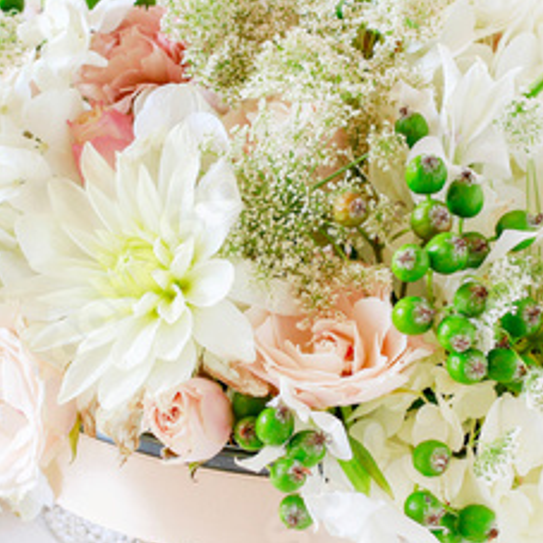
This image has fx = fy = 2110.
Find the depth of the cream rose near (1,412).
About 929 mm.
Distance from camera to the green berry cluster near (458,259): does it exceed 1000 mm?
No.
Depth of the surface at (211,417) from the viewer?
About 899 mm.
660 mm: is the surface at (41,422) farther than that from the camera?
Yes.
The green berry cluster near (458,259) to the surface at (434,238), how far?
About 20 mm.
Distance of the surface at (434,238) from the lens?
About 874 mm.
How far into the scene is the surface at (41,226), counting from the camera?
About 913 mm.
